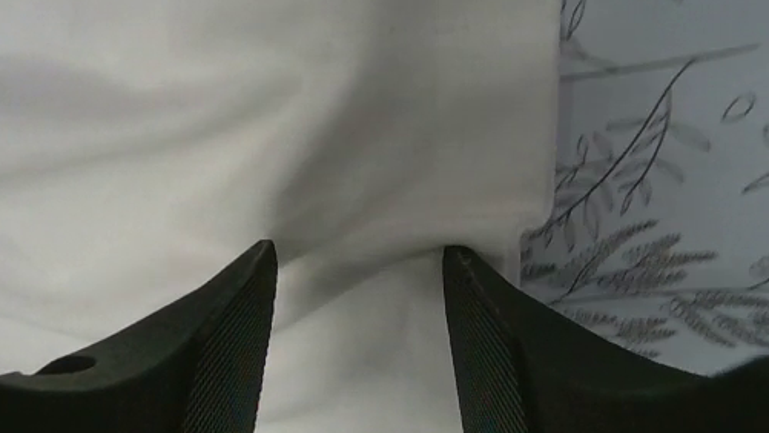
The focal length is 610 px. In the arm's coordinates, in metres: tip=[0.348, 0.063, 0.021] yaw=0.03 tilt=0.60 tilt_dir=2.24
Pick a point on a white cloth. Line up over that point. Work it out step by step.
White cloth: at (207, 28)
Spot straight below the gripper: (369, 241)
Gap right in the picture ≈ -0.044 m
Gap up in the picture ≈ 0.051 m
Picture right, in the arm's axes = (cos(yaw), sin(yaw)) = (cos(0.03), sin(0.03)) = (1.000, 0.030)
Picture up, in the arm's axes = (-sin(yaw), cos(yaw)) = (-0.030, 1.000)
Move = gap right × picture right + gap up × picture up = -0.044 × (1.000, 0.030) + 0.051 × (-0.030, 1.000) = (-0.046, 0.050) m
New position = tip + move = (0.348, 0.063) + (-0.046, 0.050) = (0.302, 0.113) m
Distance to move = √((-0.046)² + 0.050²) = 0.068 m
Lined up before the move (within 0.02 m)? 0.068 ≥ 0.02, so no
